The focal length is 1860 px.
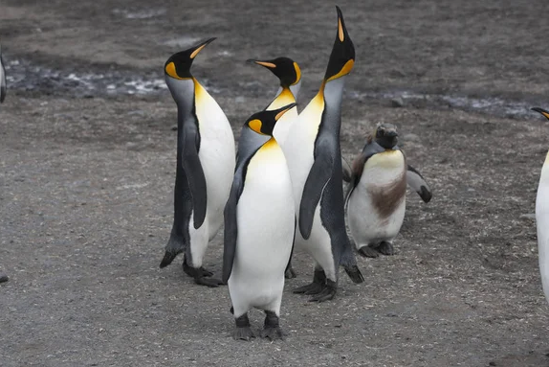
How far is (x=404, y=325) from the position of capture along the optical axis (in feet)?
30.7

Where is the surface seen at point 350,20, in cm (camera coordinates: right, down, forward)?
(110, -235, 2686)

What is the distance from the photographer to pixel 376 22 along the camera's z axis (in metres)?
26.6

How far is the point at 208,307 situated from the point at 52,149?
21.9 feet

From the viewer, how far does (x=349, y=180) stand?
12.1 metres

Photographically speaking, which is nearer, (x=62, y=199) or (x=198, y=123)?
(x=198, y=123)

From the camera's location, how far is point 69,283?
10575 millimetres

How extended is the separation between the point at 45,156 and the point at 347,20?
11.6 metres

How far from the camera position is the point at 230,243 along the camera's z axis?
8703mm

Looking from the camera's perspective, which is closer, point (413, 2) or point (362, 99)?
point (362, 99)

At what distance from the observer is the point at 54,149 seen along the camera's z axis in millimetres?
16292

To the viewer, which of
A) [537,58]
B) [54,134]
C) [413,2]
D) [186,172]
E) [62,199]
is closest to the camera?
[186,172]

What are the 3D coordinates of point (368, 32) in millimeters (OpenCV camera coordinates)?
(1287, -2064, 25440)

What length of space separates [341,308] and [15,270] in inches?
83.7

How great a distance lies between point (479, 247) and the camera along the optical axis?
1180 centimetres

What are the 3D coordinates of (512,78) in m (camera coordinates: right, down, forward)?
(2.63, -1.17, 20.63)

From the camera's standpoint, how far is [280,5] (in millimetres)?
29578

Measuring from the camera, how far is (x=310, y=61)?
2270 cm

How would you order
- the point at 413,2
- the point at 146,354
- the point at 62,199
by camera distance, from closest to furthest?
the point at 146,354, the point at 62,199, the point at 413,2

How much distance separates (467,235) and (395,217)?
26.6 inches

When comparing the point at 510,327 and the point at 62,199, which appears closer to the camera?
the point at 510,327

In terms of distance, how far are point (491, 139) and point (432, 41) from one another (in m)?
7.61

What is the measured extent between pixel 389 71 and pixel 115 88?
3.20 m
